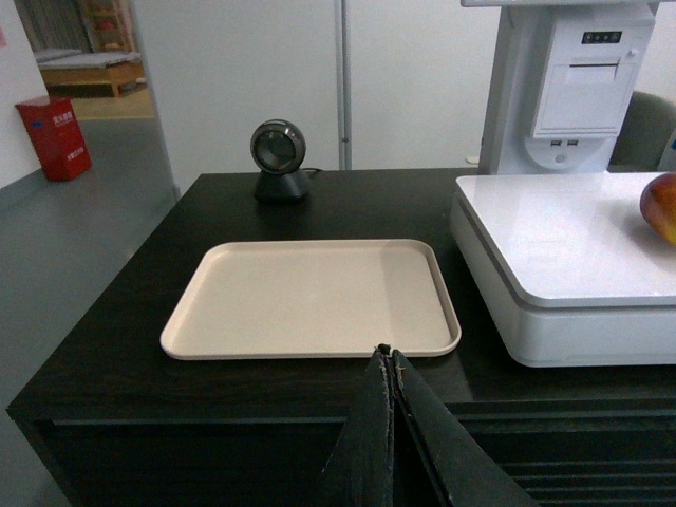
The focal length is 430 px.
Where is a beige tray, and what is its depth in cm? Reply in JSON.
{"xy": [336, 298], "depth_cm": 49.2}
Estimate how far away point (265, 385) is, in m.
0.389
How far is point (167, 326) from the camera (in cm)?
44.2
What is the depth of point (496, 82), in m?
0.638
